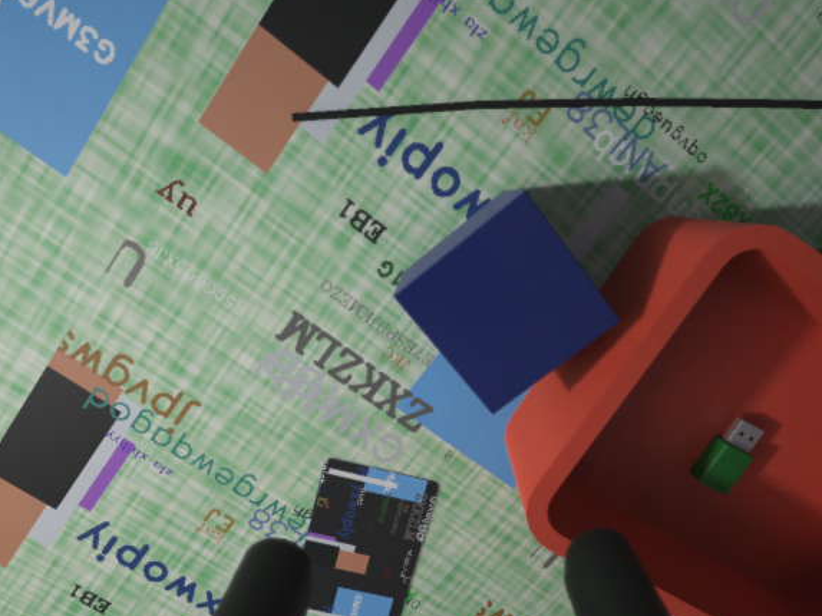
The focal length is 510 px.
- the card camera depth: 24.3 centimeters
- the point at [115, 484] left-right relation to gripper: left
- left or right from the gripper to the bin located at [821, 483]: right
